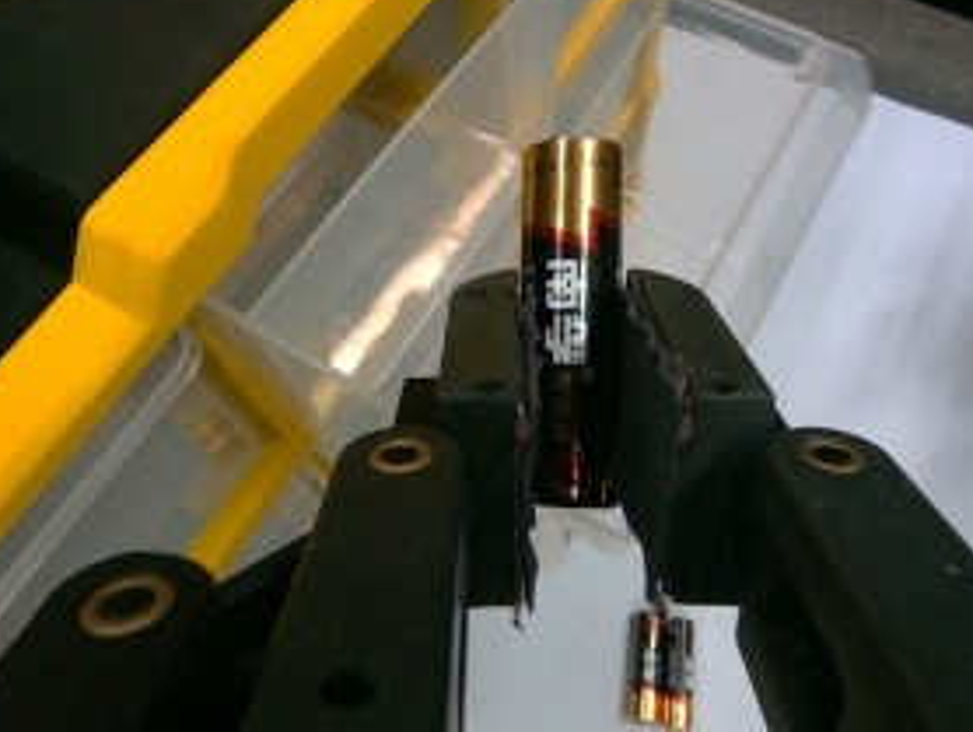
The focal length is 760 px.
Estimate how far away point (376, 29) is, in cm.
14.8
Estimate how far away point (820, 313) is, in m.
0.456
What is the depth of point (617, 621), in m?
0.379
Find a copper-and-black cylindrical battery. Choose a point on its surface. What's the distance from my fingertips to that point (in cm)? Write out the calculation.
Where the fingertips would meet: pixel (569, 356), depth ≈ 11.2 cm
Copper-and-black cylindrical battery: pixel (568, 162), depth ≈ 10.3 cm
Forward = object depth − fingertip depth = 10.3 − 11.2 = -0.9 cm
Right of the fingertips ≈ -0.1 cm
Down from the fingertips ≈ -2.7 cm
Total distance = √(forward² + right² + down²) = √((-0.9)² + (-0.1)² + (-2.7)²) = 2.8 cm
